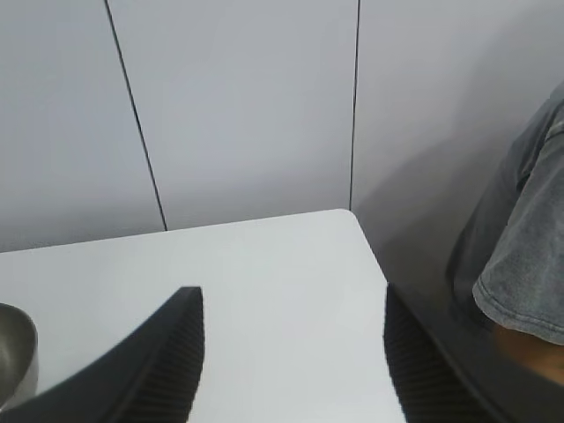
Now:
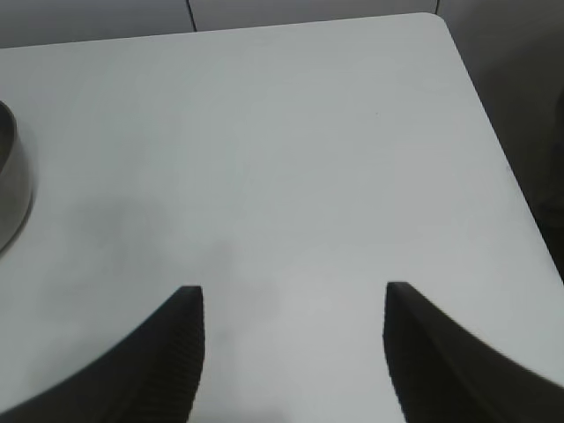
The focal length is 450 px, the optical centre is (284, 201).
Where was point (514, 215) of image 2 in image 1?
hidden
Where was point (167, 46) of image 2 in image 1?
[147, 248]
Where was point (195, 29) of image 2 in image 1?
[166, 229]
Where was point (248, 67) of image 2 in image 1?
[211, 260]
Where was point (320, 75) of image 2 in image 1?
[266, 263]
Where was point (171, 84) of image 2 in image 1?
[152, 279]
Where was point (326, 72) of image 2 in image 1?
[271, 260]
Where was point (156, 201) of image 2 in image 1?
hidden
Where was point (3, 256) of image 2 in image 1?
out of view
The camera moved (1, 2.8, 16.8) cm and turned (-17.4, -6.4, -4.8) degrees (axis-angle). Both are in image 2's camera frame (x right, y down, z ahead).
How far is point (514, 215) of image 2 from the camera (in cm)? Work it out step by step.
Match in image 1: hidden, so can't triangulate
Estimated depth ≈ 38.0 cm
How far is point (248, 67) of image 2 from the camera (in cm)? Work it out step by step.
Match in image 1: (211, 260)
Lens distortion: small
Corrected for the turn = (211, 260) rotated by (17.4, 6.4, 4.8) degrees = (263, 118)
Disparity in y = 118 - 67 = 51 px
Pixels from centre = 118 - 201 = -83 px
Depth = (focal length * move down - pixels from centre * move ahead) / disparity = (450 * 2.8 - (-83) * 16.8) / 51 = (1260 - (-1394.4)) / 51 = 2654.4 / 51 = 52.0 cm
